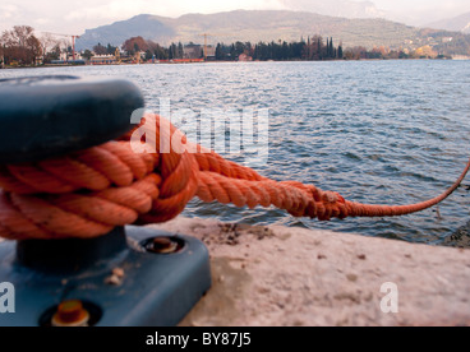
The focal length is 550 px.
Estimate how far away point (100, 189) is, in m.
0.65
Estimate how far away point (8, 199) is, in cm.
64.4
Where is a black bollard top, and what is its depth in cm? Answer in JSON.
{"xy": [31, 116], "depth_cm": 60.0}
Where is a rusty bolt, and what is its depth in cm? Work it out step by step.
Location: (70, 314)
Opposite edges: (53, 316), (87, 313)
Apparent size = sqrt((87 - 53)^2 + (316 - 313)^2) = 34 px
Physical size ≈ 3.9 cm
Distance = focal length * physical size / apparent size = 550 * 3.9 / 34 = 63.1 cm
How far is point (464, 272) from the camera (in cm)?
69.3
